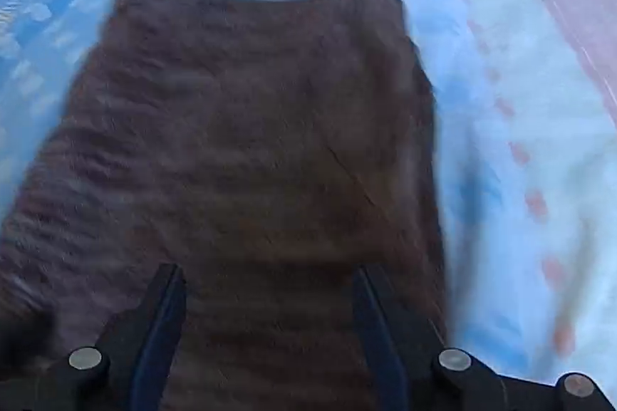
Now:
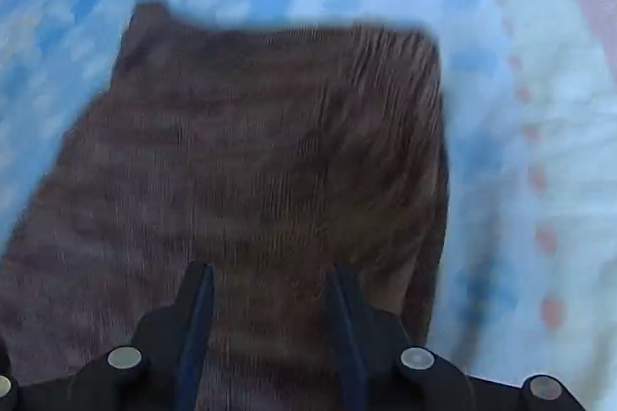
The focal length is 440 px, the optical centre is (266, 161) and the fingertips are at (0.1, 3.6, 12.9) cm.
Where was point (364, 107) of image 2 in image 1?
[348, 52]
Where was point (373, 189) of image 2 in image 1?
[370, 118]
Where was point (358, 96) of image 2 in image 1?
[341, 44]
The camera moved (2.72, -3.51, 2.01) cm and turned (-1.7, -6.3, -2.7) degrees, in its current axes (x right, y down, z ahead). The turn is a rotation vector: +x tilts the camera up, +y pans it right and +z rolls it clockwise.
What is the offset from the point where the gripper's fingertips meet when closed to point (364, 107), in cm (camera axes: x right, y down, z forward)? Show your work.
Match in image 1: (348, 52)
Lens distortion: small
With the camera's turn undone = (348, 52) rotated by (1.7, 6.3, 2.7) degrees = (406, 40)
Disparity in y = 40 - 107 = -67 px
Pixels from centre = 40 - 161 = -121 px
Depth = (focal length * move down - pixels from centre * move ahead) / disparity = (440 * (-3.51) - (-121) * 2.01) / (-67) = (-1544.4 - (-243.21)) / (-67) = -1301.19 / (-67) = 19.4 cm
Right of the camera = (x - centre x) * depth / focal length = (364 - 266) * 19.4 / 440 = 4.3 cm
Down from the camera = (y - centre y) * depth / focal length = (107 - 161) * 19.4 / 440 = -2.4 cm
From the fingertips = (right, down, depth) - fingertips = (4.3, -2.4, 19.4) - (0.1, 3.6, 12.9) = (4.2, -6.0, 6.5) cm
If I closed now, would that point be between the fingertips? no
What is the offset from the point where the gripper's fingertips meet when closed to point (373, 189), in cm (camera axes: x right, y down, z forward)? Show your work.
Match in image 1: (370, 118)
Lens distortion: small
With the camera's turn undone = (370, 118) rotated by (1.7, 6.3, 2.7) degrees = (425, 109)
Disparity in y = 109 - 189 = -80 px
Pixels from centre = 109 - 161 = -52 px
Depth = (focal length * move down - pixels from centre * move ahead) / disparity = (440 * (-3.51) - (-52) * 2.01) / (-80) = (-1544.4 - (-104.52)) / (-80) = -1439.88 / (-80) = 18.0 cm
Right of the camera = (x - centre x) * depth / focal length = (373 - 266) * 18.0 / 440 = 4.4 cm
Down from the camera = (y - centre y) * depth / focal length = (189 - 161) * 18.0 / 440 = 1.1 cm
From the fingertips = (right, down, depth) - fingertips = (4.4, 1.1, 18.0) - (0.1, 3.6, 12.9) = (4.3, -2.5, 5.1) cm
If I closed now, would that point be between the fingertips? no
